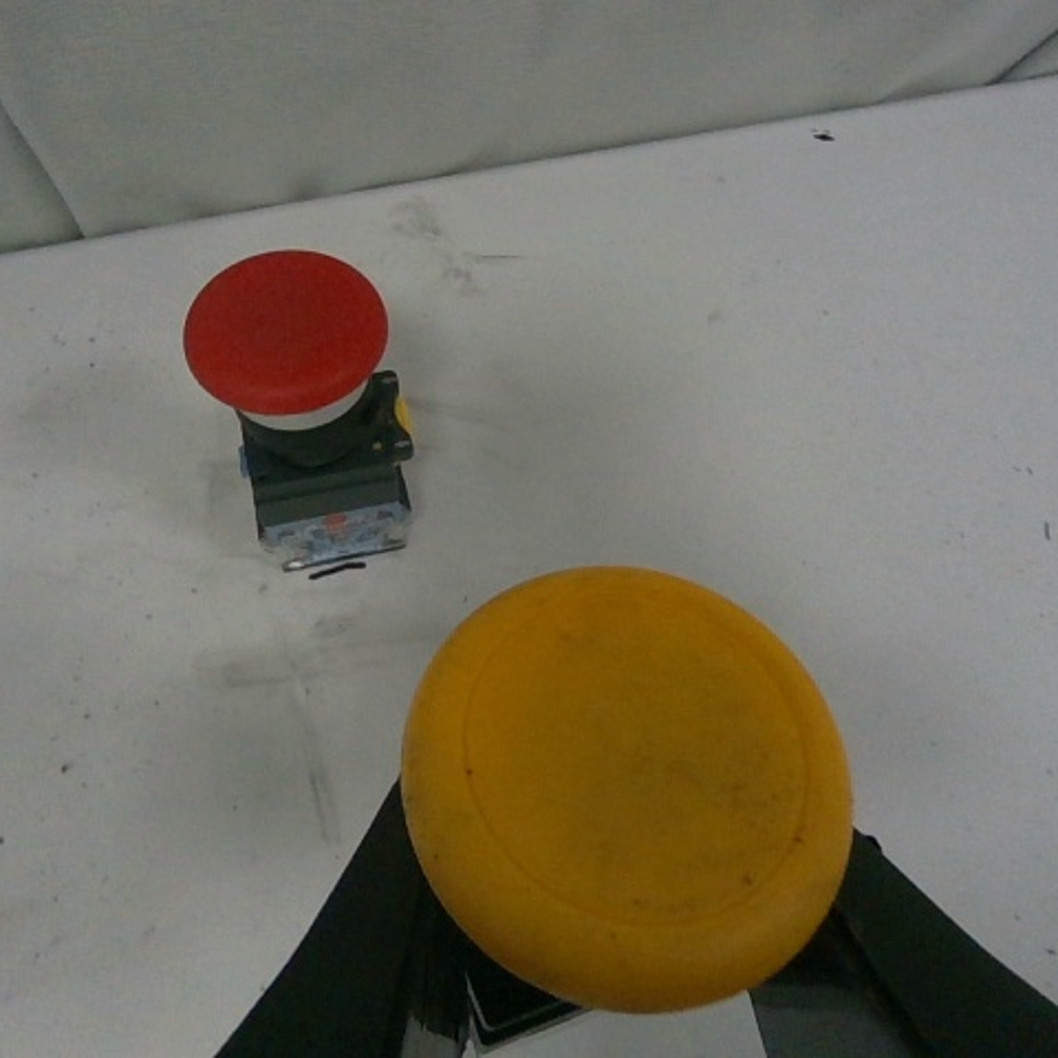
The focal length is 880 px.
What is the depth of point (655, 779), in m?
0.067
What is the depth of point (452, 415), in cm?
24.5
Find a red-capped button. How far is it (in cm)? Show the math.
Position in the image: (287, 329)
Edge pixels: (184, 331), (386, 331)
Span in the image = 386 - 184 = 202 px
Actual span ≈ 3.8 cm
Depth = focal length * actual span / span in the image = 880 * 3.8 / 202 = 16.6 cm
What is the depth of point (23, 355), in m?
0.253
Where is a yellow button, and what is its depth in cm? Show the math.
Position in the image: (631, 803)
Edge pixels: (404, 790), (849, 790)
Span in the image = 849 - 404 = 445 px
Actual span ≈ 3.5 cm
Depth = focal length * actual span / span in the image = 880 * 3.5 / 445 = 6.9 cm
